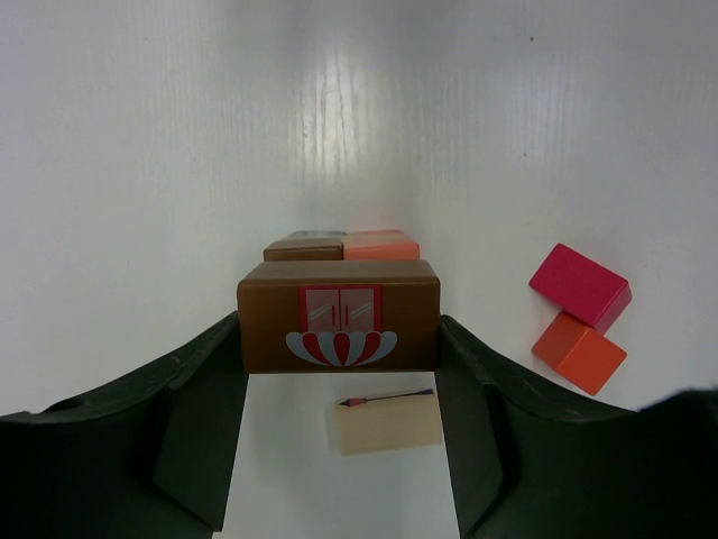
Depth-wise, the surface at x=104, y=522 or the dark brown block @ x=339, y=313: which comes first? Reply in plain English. Weighing the surface at x=104, y=522 against the dark brown block @ x=339, y=313 for camera distance, the nearer is the surface at x=104, y=522.
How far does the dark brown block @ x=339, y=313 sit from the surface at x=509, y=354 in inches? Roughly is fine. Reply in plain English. As the crow flies, the surface at x=509, y=354 to the dark brown block @ x=339, y=313 is 6 inches.
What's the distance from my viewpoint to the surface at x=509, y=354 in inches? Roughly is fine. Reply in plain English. From where the picture was taken, the surface at x=509, y=354 is about 10 inches away.
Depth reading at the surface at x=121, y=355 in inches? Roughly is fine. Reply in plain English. The surface at x=121, y=355 has a depth from the camera of 10 inches.
